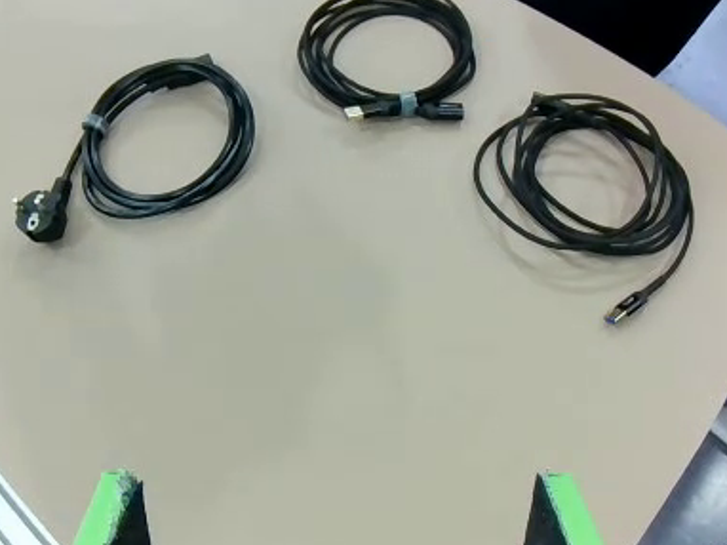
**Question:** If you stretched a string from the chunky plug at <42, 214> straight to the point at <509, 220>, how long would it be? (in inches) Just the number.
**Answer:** 13.6

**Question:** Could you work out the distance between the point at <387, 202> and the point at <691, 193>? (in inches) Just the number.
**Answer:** 9.8

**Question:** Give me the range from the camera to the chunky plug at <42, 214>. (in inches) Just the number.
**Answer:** 18.8

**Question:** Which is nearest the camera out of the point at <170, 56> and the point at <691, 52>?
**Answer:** point at <170, 56>

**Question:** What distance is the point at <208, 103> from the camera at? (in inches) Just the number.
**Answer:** 22.4

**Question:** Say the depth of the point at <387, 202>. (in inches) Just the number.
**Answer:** 20.3

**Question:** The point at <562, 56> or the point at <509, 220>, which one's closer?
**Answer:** point at <509, 220>

